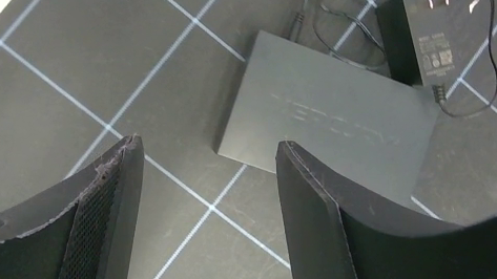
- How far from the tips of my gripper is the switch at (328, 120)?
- 19.6 centimeters
